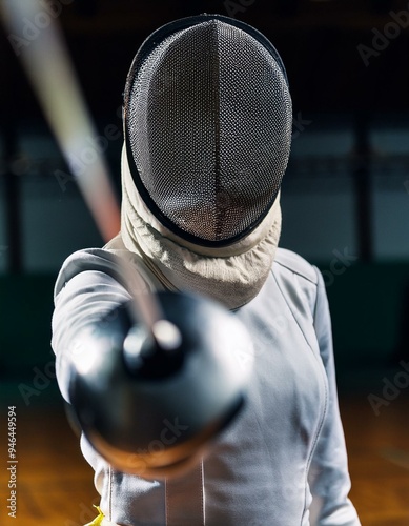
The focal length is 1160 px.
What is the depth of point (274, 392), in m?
1.649
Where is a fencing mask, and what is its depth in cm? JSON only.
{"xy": [204, 143], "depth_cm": 148.6}
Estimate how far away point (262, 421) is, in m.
1.623
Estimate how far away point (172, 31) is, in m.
1.561
